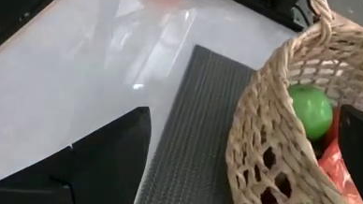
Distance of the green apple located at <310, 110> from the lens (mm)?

~396 mm.

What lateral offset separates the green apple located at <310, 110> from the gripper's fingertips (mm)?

Right by 106 mm.

